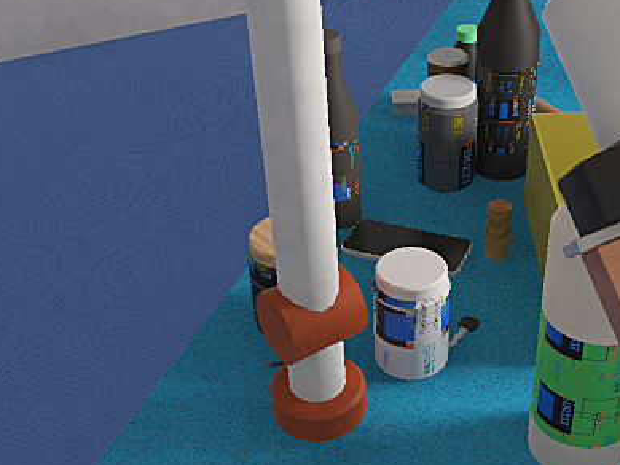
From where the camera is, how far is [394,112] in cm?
132.9

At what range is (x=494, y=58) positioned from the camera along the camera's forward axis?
1.08 meters

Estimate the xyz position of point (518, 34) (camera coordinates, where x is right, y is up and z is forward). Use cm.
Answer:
(24.0, 22.8, 106.6)

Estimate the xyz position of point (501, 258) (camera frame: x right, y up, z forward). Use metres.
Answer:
(0.216, -0.029, 1.038)

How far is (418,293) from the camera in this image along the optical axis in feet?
2.71

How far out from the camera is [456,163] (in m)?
1.13

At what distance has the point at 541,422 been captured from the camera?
30.23 inches

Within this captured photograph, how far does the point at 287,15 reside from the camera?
2.050 feet

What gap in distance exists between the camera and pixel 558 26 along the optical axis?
0.39 meters

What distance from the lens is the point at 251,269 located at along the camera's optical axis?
0.91 metres

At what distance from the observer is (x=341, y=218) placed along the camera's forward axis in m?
1.10
